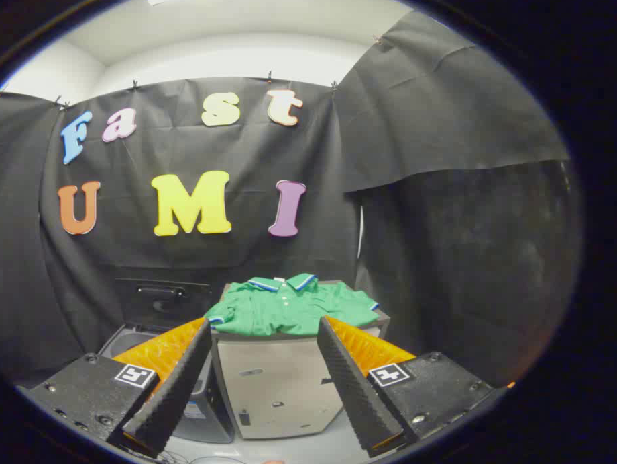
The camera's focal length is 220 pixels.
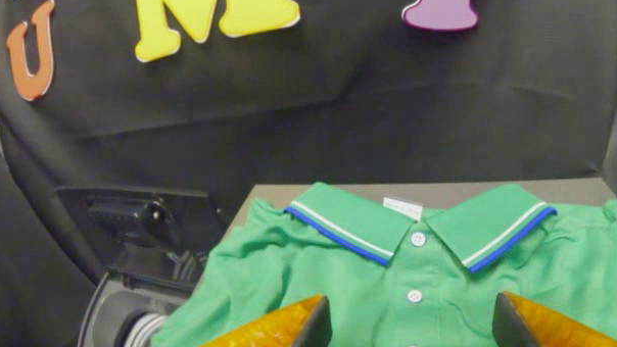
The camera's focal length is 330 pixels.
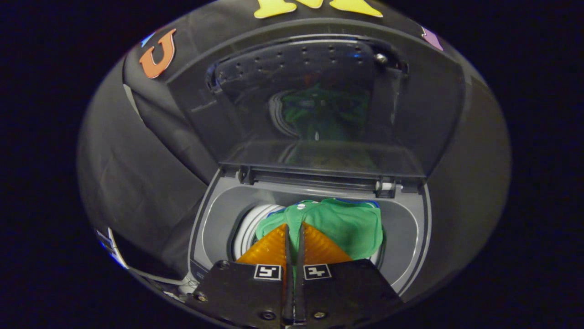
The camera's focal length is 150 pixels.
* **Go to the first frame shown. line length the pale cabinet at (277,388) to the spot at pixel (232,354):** 17.8 cm
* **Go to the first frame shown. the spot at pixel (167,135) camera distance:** 78.1 cm
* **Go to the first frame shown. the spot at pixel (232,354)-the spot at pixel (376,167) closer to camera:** The spot at pixel (232,354)
